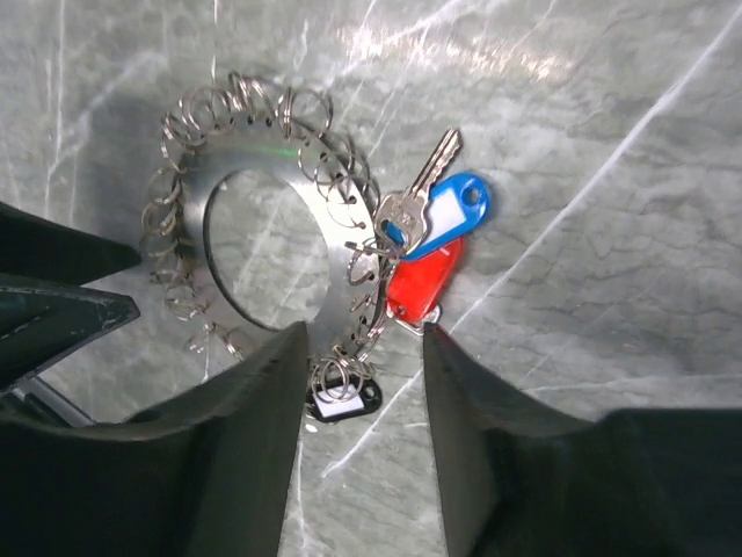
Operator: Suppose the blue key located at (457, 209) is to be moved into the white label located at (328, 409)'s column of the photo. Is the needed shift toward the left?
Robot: yes
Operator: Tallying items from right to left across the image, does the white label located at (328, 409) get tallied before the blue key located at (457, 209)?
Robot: no
